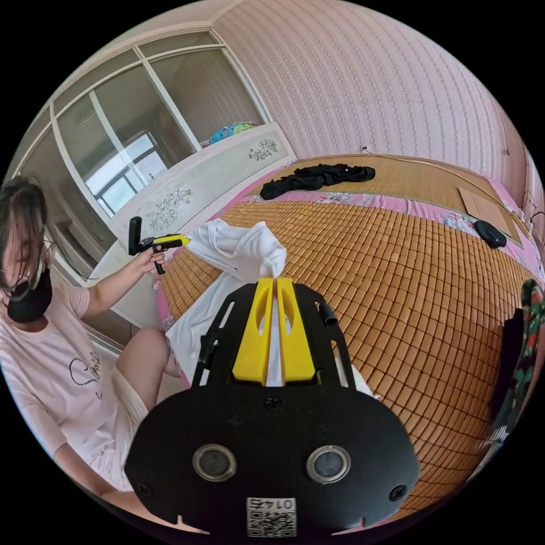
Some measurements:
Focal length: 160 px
Q: what's the real distance the spot at [275, 136] to the spot at [193, 306]
Reply in plain English.
A: The segment joining the spot at [275, 136] and the spot at [193, 306] has a length of 175.6 centimeters.
Q: i need the depth for the spot at [388, 204]
Reply in plain English.
A: From the lens, the spot at [388, 204] is about 53.8 centimeters away.
Q: Depth ordering question: the spot at [353, 188] in front of the spot at [402, 250] relative to the camera?
A: No.
